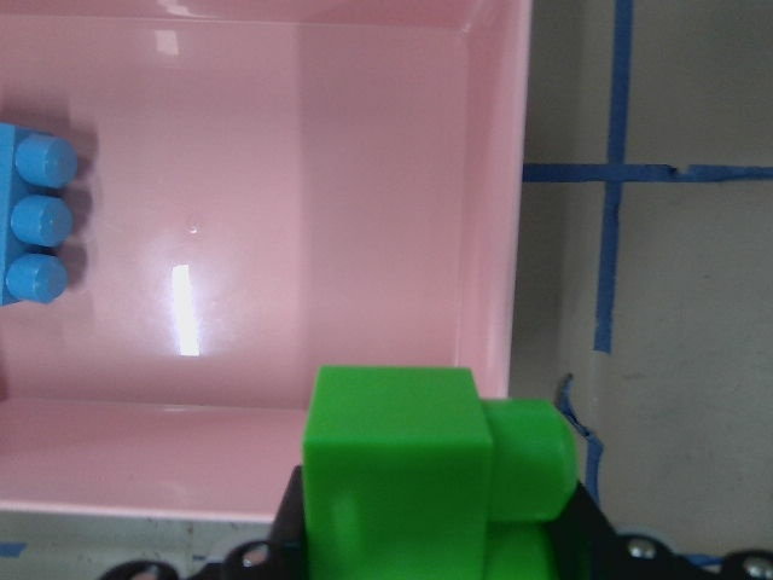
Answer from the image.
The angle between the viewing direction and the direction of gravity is 8°.
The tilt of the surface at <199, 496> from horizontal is 85°.
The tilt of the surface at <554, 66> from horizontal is 0°.
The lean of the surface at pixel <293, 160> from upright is 90°.
